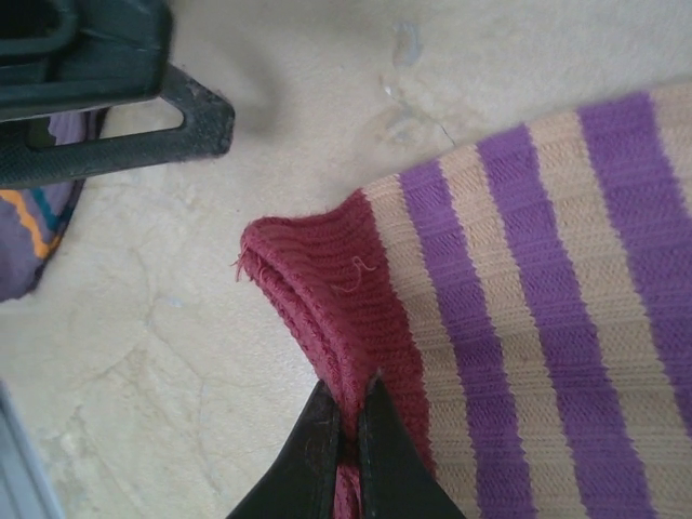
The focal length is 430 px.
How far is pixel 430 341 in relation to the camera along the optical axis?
0.101 meters

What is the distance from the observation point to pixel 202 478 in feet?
0.524

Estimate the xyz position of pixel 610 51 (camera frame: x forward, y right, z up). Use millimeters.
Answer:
(92, 58, 45)

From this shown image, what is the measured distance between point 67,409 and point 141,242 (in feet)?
0.360

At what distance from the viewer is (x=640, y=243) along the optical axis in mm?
79

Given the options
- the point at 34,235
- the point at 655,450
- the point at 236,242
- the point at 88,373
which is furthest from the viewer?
the point at 34,235

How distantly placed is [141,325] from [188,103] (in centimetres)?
11.0

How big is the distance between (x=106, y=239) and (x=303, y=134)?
0.436 feet

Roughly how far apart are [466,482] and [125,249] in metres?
0.179

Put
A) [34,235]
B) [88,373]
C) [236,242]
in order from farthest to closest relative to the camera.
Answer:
[34,235] → [88,373] → [236,242]

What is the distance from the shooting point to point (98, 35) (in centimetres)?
6.6

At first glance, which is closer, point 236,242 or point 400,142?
point 400,142

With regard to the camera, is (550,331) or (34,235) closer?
(550,331)

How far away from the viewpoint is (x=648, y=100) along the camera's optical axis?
0.284 feet

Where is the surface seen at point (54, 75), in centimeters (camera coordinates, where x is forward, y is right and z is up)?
(6.6, -4.5, 2.8)

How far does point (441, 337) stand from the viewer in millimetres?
99

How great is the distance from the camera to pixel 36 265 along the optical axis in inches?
9.77

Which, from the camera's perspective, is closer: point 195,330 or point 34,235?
point 195,330

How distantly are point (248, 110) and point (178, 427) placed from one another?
0.127m

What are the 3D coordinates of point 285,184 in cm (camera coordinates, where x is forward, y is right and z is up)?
(14.5, -2.0, 2.5)

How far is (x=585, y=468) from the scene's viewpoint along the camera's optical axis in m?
0.082

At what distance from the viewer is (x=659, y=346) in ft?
0.252

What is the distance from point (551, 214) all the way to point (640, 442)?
4.5cm
